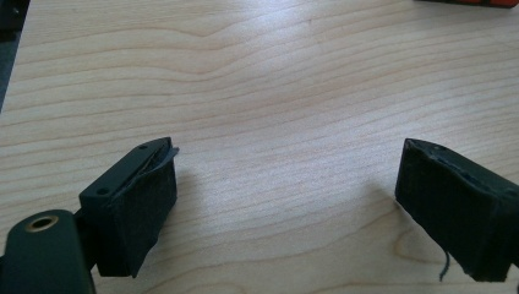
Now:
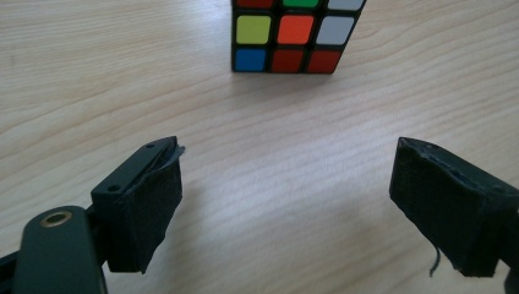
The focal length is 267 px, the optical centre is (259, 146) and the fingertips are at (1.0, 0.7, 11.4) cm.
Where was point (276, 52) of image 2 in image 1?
out of view
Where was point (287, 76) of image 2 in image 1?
[465, 7]
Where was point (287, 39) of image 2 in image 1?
out of view
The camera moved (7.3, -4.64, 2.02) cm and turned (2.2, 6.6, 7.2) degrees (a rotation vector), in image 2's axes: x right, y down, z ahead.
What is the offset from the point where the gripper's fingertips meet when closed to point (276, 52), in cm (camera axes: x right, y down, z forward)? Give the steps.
Match in image 1: out of view, so can't triangulate
Depth by eye ≈ 13.3 cm
Right of the camera = (x - centre x) · depth / focal length = (276 - 259) · 13.3 / 267 = 0.8 cm
Down from the camera = (y - centre y) · depth / focal length = (52 - 146) · 13.3 / 267 = -4.7 cm
Offset = (right, down, depth) - fingertips = (0.8, -4.7, 13.3) - (1.0, 0.7, 11.4) = (-0.2, -5.4, 1.9) cm
Would the fingertips close on that exact spot? no
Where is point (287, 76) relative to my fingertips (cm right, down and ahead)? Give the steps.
Match in image 1: (465, 7)
Lens distortion: small
Without the rotation = (465, 7) rotated by (-2.2, -6.6, -7.2) degrees = (400, 9)
Shift in x = 400 - 287 = 113 px
Pixels from centre = 400 - 259 = 141 px
Depth = (focal length · move right - pixels from centre · move ahead) / shift = (267 · 7.3 - 141 · 2.02) / 113 = (1949.1 - 284.82) / 113 = 1664.28 / 113 = 14.7 cm
Right of the camera = (x - centre x) · depth / focal length = (287 - 259) · 14.7 / 267 = 1.5 cm
Down from the camera = (y - centre y) · depth / focal length = (76 - 146) · 14.7 / 267 = -3.9 cm
Offset = (right, down, depth) - fingertips = (1.5, -3.9, 14.7) - (1.0, 0.7, 11.4) = (0.5, -4.6, 3.3) cm
Would the fingertips close on that exact spot? no
